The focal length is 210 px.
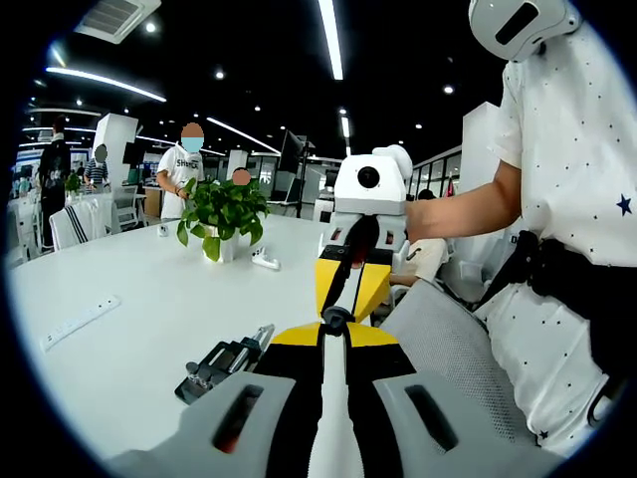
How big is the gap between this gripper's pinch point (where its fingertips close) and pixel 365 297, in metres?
0.035

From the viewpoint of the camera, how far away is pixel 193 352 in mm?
270

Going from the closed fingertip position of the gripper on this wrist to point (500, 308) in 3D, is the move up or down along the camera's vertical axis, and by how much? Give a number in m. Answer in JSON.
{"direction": "down", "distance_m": 0.026}

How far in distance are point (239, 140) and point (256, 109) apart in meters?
1.844

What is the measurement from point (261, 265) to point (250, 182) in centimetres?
29.2

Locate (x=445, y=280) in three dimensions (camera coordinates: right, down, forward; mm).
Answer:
(1318, 517, 2065)

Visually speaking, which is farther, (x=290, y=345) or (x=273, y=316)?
(x=273, y=316)

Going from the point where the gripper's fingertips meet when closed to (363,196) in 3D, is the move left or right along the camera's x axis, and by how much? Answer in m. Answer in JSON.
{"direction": "right", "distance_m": 0.034}

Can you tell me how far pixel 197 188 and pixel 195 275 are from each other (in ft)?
0.944

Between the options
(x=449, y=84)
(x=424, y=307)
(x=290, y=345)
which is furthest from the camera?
(x=449, y=84)

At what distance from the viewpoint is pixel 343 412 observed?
22.1cm

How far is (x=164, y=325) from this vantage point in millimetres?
302

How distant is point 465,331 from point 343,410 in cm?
21.1

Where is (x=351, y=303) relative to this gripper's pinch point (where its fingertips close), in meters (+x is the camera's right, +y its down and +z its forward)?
(0.062, 0.132, 0.442)

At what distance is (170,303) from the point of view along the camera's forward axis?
37.6cm

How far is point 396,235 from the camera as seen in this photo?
0.196 metres

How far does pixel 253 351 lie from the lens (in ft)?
0.929

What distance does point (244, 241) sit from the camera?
94.7cm

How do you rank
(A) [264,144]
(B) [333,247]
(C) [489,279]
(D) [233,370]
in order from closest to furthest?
(B) [333,247] → (D) [233,370] → (C) [489,279] → (A) [264,144]

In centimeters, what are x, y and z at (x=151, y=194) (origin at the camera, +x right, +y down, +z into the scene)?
(-365.3, -82.0, 314.9)

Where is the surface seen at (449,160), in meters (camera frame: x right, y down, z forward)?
(2.380, -1.445, 3.460)

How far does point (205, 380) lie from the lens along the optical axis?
175 millimetres

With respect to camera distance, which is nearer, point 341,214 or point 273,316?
point 341,214

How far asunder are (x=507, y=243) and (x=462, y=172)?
4.078 feet

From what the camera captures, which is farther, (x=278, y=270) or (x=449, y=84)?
(x=449, y=84)

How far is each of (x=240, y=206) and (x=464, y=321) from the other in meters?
0.662

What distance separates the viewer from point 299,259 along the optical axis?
838mm
